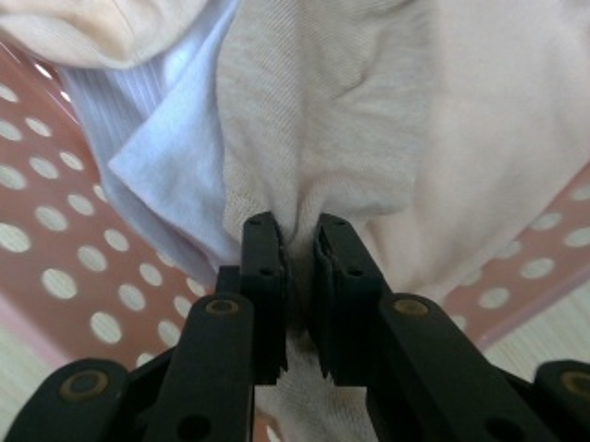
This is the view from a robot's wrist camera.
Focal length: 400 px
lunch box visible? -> no
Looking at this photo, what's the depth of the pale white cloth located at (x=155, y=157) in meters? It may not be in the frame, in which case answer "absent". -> roughly 0.09 meters
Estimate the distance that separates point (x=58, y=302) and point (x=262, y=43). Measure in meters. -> roughly 0.08 meters
